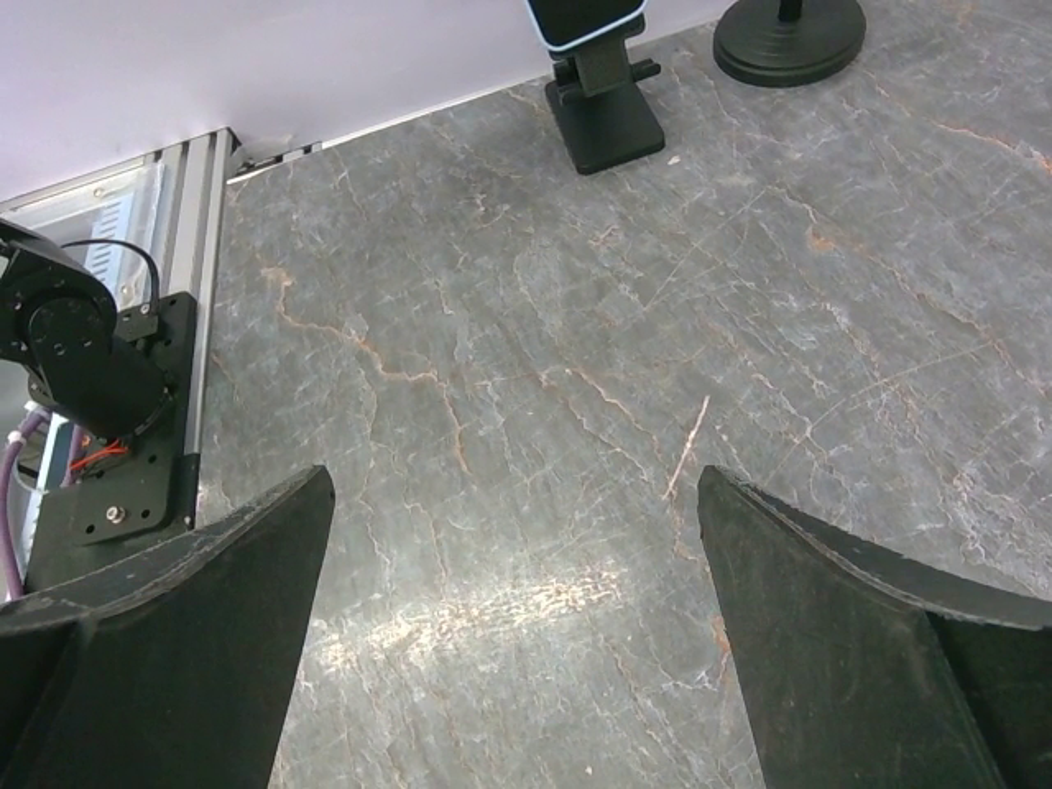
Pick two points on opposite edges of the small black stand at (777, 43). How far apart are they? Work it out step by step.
Real span ≈ 10.8 cm
Endpoints: (714, 43), (862, 43)
Span in pixels = 862 - 714 = 148 px
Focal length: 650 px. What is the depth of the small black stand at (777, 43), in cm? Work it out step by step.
Depth = focal length · real span / span in pixels = 650 · 10.8 / 148 = 47.4 cm
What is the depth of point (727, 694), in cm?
30.1
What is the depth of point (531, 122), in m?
0.53
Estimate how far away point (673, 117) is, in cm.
49.8
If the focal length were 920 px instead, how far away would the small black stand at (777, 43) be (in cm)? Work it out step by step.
Depth = focal length · real span / span in pixels = 920 · 10.8 / 148 = 67.1 cm
